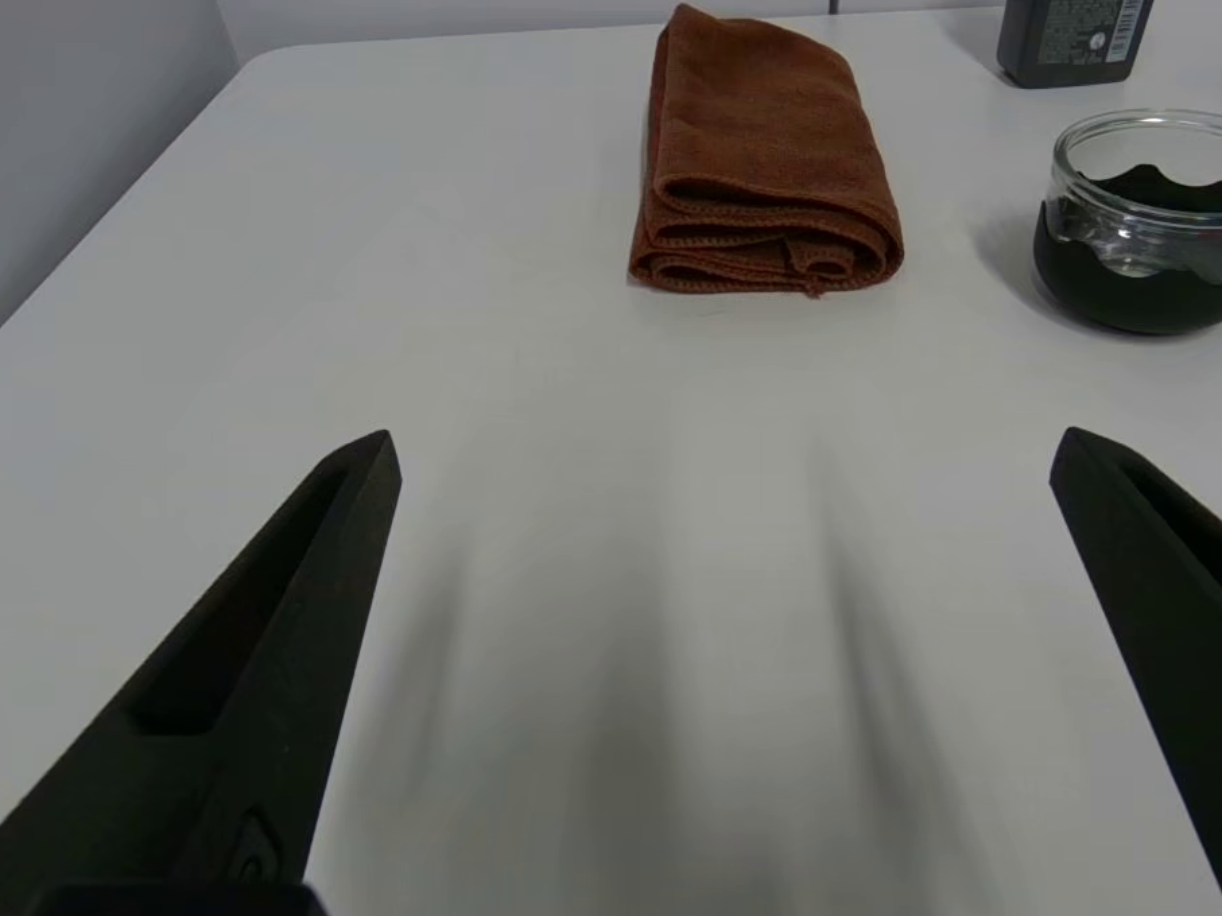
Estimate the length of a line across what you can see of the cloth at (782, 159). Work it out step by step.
Actual size ≈ 9.3 cm
Endpoints: (648, 143), (883, 171)
Size in pixels = √((883 - 648)² + (171 - 143)²) = 237 px
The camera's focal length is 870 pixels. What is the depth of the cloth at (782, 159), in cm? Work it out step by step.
Distance from the camera = focal length × actual size / size in pixels = 870 × 9.3 / 237 = 34.1 cm
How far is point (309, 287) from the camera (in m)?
0.34
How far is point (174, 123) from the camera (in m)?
0.50
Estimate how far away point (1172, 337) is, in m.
0.29
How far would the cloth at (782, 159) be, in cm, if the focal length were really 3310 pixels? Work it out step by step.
Distance from the camera = focal length × actual size / size in pixels = 3310 × 9.3 / 237 = 129.9 cm
